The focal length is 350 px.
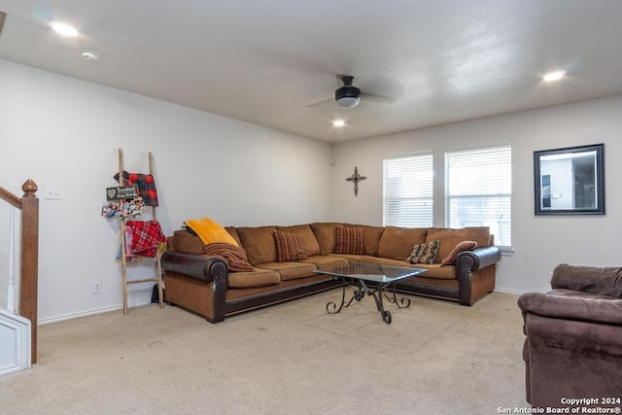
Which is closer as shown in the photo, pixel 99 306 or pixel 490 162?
pixel 99 306

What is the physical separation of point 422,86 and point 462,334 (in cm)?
247

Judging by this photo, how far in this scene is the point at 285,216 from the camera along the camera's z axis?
5.70 m

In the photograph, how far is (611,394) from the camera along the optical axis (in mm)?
1434

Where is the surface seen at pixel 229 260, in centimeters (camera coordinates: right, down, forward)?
(-84, 55, 359)

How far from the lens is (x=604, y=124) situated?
3969 mm

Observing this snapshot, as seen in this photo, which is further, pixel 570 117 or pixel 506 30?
pixel 570 117

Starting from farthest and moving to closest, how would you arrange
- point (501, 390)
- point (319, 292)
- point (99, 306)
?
point (319, 292)
point (99, 306)
point (501, 390)

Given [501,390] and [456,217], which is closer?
[501,390]

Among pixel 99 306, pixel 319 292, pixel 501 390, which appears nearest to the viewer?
pixel 501 390

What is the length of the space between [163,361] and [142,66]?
99.7 inches

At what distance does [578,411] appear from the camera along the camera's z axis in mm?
1500

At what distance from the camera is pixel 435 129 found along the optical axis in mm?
5305

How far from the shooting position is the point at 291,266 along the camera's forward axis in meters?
4.12

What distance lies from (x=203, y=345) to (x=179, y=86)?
260 cm

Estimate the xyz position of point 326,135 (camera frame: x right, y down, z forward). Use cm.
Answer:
(26, -123, 596)

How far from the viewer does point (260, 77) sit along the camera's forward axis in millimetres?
3404

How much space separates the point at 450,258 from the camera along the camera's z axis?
417cm

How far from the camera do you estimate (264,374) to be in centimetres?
228

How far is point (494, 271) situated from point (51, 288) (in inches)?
200

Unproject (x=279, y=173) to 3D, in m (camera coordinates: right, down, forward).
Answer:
(-0.51, -0.55, 5.59)

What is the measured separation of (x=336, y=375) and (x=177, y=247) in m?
2.45

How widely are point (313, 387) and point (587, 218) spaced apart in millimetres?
3879
